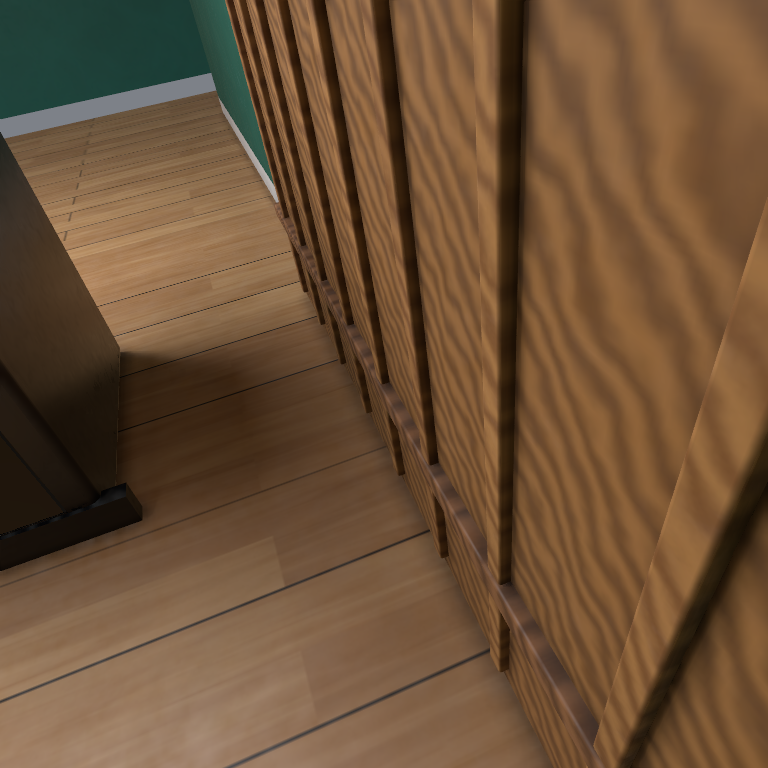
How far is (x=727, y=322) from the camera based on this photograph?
22.3 centimetres

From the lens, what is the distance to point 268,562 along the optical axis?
3.397 feet

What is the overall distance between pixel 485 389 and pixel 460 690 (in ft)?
1.886

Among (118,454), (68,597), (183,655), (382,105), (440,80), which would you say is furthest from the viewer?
(118,454)

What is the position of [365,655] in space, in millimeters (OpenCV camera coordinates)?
(-29, 432, 881)

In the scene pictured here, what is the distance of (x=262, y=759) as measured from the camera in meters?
0.789

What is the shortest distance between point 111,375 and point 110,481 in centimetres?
38.2

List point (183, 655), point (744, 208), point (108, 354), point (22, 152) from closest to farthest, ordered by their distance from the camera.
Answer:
point (744, 208)
point (183, 655)
point (108, 354)
point (22, 152)

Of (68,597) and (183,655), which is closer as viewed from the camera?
(183,655)

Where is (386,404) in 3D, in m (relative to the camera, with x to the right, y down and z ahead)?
(0.004, 0.034, 0.916)

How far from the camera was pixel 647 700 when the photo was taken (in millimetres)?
371

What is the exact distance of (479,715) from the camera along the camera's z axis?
2.605ft

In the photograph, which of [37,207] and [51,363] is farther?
[37,207]

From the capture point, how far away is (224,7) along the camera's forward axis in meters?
1.942

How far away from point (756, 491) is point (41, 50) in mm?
5996

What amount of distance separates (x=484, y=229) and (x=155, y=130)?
402.9 centimetres

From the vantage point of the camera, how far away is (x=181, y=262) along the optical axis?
2.083 metres

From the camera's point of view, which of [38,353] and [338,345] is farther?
[338,345]

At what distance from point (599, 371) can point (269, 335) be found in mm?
1385

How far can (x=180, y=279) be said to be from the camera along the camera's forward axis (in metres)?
1.977

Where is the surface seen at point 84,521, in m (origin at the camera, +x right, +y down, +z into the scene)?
(-0.598, 0.274, 1.104)

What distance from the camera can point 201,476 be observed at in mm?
1227

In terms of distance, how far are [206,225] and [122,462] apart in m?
1.342
